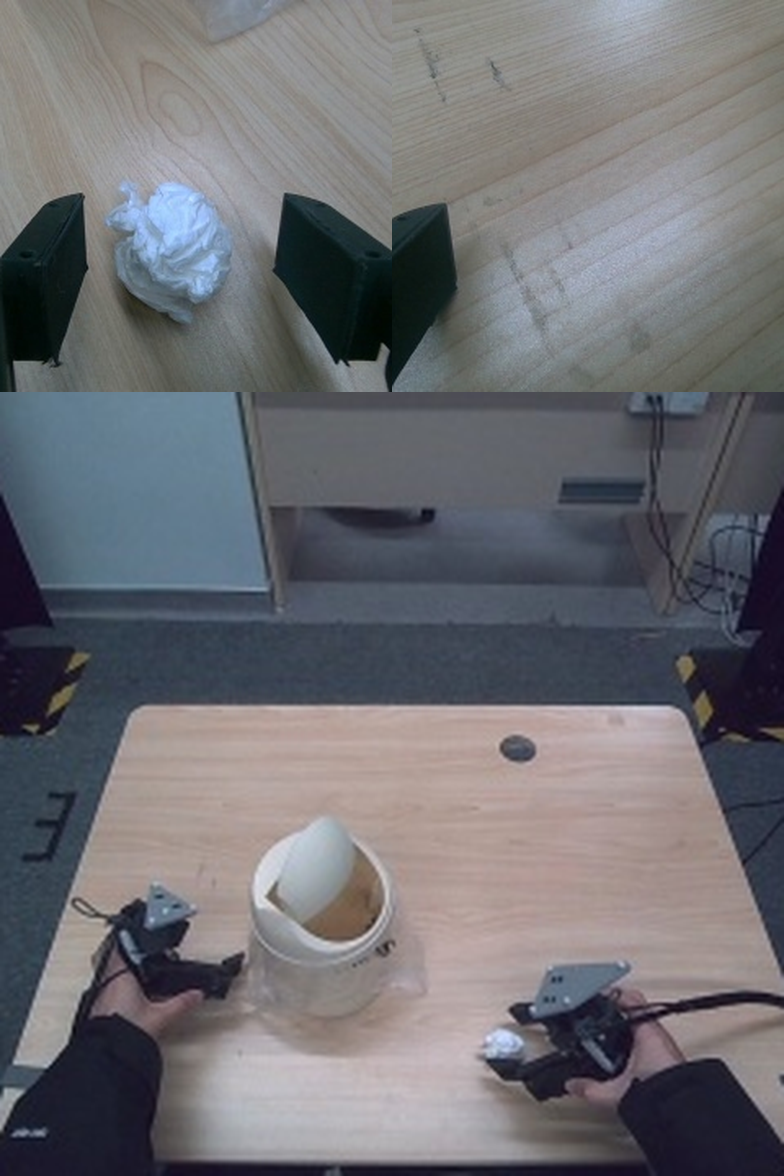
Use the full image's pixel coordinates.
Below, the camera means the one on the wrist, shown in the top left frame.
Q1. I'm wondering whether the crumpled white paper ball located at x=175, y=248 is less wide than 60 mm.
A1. yes

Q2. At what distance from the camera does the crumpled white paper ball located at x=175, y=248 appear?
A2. Roughly 91 mm.

